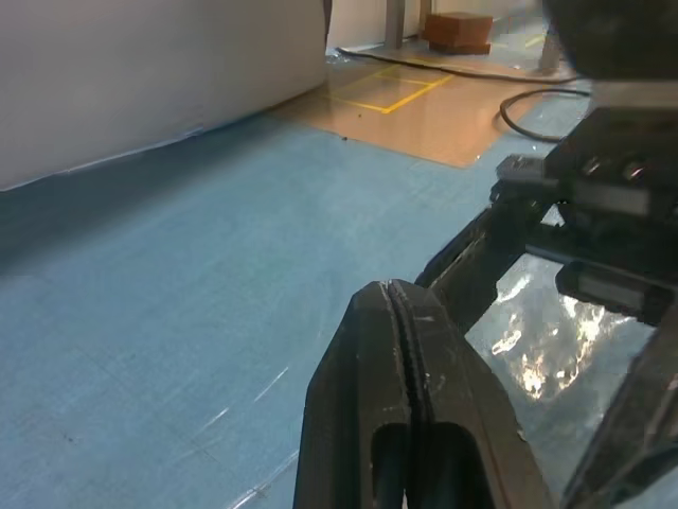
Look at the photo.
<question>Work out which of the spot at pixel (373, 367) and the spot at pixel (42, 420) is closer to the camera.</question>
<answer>the spot at pixel (373, 367)</answer>
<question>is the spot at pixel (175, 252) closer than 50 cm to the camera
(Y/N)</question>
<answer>Y</answer>
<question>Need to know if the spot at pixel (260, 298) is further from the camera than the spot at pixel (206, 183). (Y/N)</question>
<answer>N</answer>
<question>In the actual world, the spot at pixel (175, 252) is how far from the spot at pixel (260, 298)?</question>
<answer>approximately 9.3 cm</answer>
